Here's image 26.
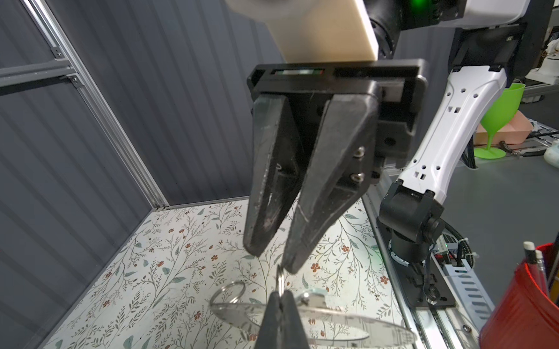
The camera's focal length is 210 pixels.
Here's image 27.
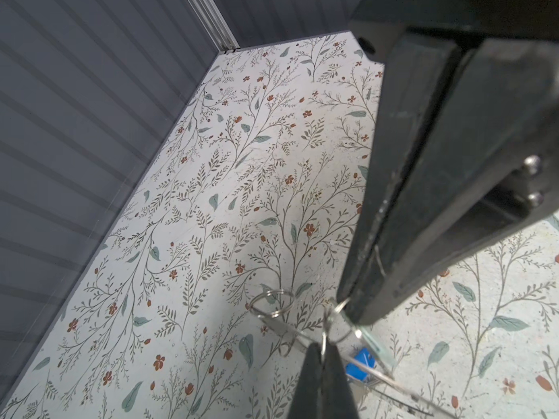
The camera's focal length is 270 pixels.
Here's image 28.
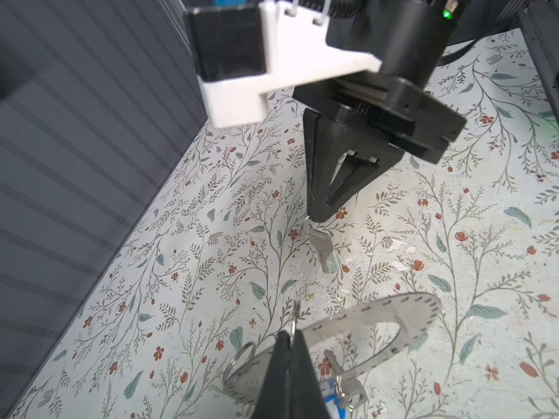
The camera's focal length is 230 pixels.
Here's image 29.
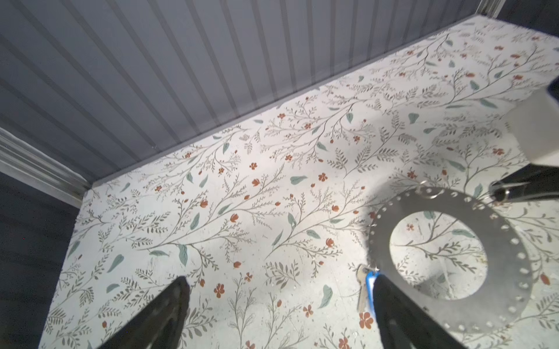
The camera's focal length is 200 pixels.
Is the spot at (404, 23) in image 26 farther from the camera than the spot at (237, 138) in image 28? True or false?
false
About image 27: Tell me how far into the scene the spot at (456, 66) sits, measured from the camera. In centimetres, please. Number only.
5.9
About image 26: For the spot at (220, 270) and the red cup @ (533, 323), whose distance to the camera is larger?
spot at (220, 270)
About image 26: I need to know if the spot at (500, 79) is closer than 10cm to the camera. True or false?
false
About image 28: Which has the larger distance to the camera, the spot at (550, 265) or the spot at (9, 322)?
spot at (9, 322)
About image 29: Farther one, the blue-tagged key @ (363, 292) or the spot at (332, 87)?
spot at (332, 87)
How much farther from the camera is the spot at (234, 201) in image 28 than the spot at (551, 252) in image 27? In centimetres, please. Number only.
22.6
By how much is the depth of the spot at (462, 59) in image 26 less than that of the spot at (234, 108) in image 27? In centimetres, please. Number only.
24.1
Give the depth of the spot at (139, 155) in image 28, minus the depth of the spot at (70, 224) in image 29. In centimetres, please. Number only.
13.0
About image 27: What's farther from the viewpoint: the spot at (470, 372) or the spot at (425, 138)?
spot at (470, 372)
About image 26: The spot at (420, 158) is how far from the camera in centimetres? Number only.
33.9
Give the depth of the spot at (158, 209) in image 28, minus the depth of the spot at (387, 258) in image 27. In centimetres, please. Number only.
46.9
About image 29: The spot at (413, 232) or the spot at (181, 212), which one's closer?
spot at (413, 232)
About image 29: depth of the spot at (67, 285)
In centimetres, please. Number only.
34.2
